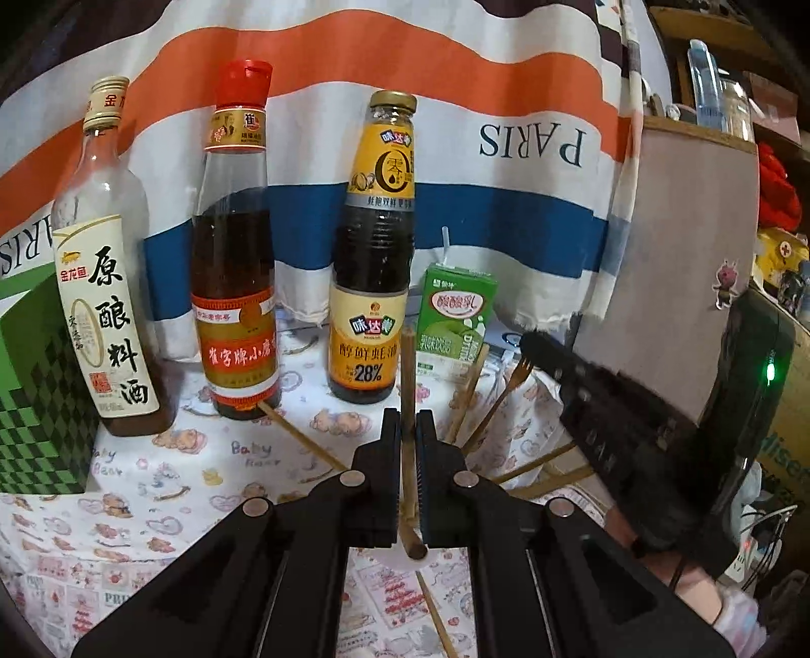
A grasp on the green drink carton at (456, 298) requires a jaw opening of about 2.5 inches.
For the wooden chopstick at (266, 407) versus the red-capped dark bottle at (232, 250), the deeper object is the wooden chopstick.
